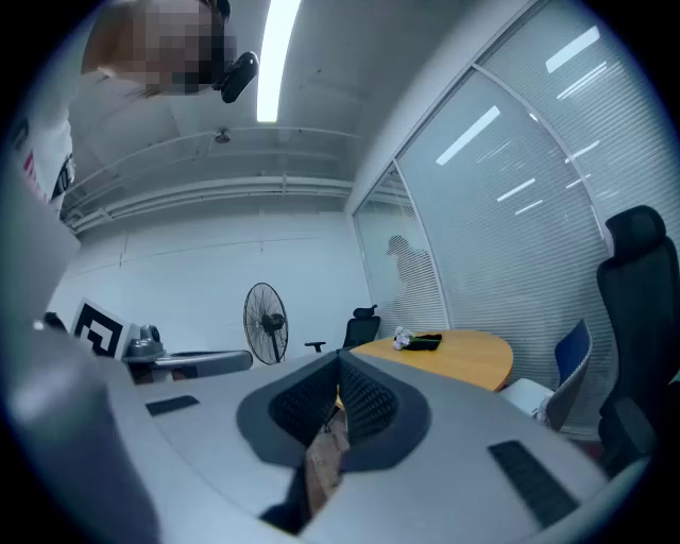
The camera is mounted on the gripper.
How far does the camera sit from the point at (255, 317)? I need it in metres. Tell me briefly.
Roughly 1.39 m.

Which is farther out, the point at (424, 264) or the point at (318, 332)? Tell me briefly.
The point at (318, 332) is farther.

For the point at (400, 203) and the point at (449, 318), which is farther from the camera? Tell me briefly.
That would be the point at (400, 203).

Distance, the point at (318, 332) to the point at (255, 317)? I need it in metres. Tell me briefly.
That's roughly 0.90 m.

Estimate the true distance between the point at (424, 264) and the point at (442, 287). I need it in metres. Tell me briefly.
0.26 m or so.

Depth check: is the point at (486, 296) in front of the point at (442, 287) from the camera's point of view? Reply YES or NO.
YES

